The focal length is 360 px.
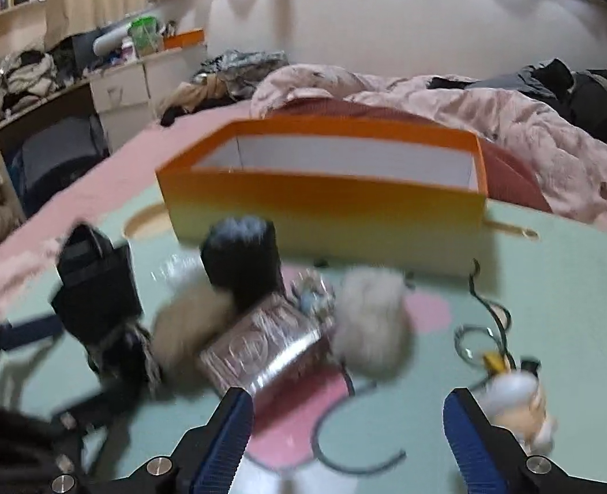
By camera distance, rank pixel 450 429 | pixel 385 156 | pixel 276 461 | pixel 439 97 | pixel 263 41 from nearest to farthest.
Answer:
pixel 450 429 → pixel 276 461 → pixel 385 156 → pixel 439 97 → pixel 263 41

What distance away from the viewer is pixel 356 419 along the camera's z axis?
0.147 m

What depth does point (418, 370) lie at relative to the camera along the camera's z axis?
0.539 ft

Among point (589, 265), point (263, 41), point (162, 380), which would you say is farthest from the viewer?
point (263, 41)

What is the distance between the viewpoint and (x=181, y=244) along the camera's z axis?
0.931ft

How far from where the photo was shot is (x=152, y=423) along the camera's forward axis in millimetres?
153

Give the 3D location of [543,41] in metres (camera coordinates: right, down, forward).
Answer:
(0.775, -0.763, 0.872)

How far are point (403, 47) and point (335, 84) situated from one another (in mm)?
605

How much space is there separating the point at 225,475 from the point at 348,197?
16.6cm

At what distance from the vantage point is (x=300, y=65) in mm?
724

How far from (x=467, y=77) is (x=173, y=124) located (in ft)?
3.492

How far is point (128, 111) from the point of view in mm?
1291

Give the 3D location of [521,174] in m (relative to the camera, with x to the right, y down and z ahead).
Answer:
(0.229, -0.088, 0.326)

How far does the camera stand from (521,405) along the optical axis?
11.4 cm

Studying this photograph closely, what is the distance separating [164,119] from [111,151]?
40.7cm

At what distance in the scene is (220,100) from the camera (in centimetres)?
131.7

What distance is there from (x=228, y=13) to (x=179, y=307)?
154.5cm

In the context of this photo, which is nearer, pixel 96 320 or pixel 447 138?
pixel 96 320

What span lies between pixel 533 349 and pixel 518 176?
0.217 m

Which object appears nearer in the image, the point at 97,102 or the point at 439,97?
the point at 439,97

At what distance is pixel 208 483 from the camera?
0.066 m

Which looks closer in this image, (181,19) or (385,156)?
(385,156)

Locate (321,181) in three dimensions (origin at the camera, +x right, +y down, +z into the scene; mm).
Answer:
(10, -39, 210)
